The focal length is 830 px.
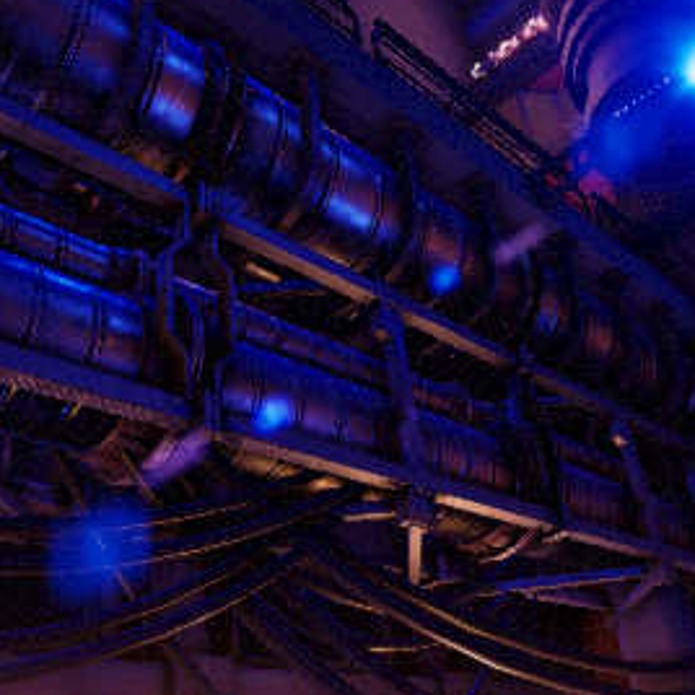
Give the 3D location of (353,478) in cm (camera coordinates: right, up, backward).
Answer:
(7, -119, -759)

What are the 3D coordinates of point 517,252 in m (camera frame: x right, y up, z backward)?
(2.28, 1.28, -11.00)

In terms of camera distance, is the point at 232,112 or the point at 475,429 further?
the point at 475,429

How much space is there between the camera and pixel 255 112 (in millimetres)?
8030

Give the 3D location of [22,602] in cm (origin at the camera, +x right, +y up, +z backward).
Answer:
(-378, -297, -984)

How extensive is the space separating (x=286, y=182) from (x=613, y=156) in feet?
24.6

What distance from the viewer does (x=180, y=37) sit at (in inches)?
305

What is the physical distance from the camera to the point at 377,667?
7908mm

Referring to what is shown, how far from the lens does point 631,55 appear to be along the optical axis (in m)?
12.9

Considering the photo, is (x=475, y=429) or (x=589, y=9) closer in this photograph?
(x=475, y=429)

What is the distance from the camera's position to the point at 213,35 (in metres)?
8.59

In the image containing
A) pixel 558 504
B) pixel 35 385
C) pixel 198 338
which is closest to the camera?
pixel 35 385

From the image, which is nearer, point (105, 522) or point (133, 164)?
point (105, 522)

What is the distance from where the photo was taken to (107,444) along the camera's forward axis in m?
6.67

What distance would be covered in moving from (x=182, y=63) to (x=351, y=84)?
234cm

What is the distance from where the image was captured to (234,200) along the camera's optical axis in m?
8.13

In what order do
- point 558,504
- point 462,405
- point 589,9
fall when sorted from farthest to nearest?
point 589,9 → point 462,405 → point 558,504

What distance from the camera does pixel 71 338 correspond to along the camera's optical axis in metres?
6.25

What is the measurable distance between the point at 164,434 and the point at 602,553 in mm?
7165

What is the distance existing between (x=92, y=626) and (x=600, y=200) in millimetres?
11446

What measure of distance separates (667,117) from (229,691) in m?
10.8

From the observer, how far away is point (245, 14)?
8340 mm

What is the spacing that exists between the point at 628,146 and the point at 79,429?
10716 millimetres
